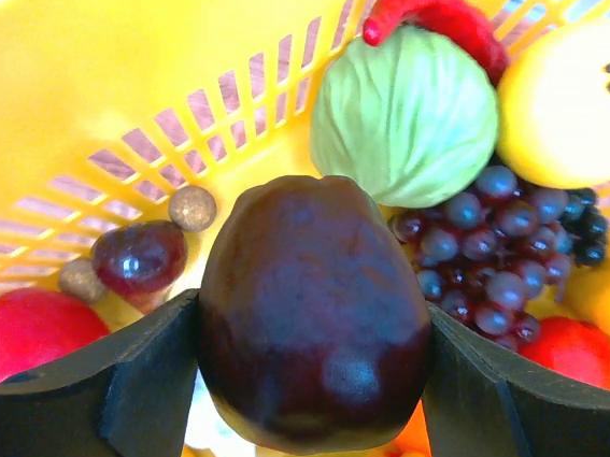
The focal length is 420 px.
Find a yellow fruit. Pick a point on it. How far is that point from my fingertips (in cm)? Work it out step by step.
Where the fingertips would meet: pixel (308, 305), depth ≈ 14.9 cm
Yellow fruit: pixel (580, 99), depth ≈ 19.0 cm
Ahead = object depth - fingertip depth = 19.0 - 14.9 = 4.1 cm
Right of the fingertips ≈ 12.4 cm
Down from the fingertips ≈ -8.9 cm
Total distance = sqrt(ahead^2 + right^2 + down^2) = sqrt(4.1^2 + 12.4^2 + (-8.9)^2) = 15.8 cm
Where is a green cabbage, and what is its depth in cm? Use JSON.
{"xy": [408, 116], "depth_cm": 19.1}
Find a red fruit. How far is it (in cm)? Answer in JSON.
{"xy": [24, 337], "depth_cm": 19.0}
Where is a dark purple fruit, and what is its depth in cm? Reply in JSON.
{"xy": [310, 271], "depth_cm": 11.0}
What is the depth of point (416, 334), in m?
0.11
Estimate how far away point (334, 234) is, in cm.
11.7
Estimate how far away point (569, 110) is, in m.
0.19
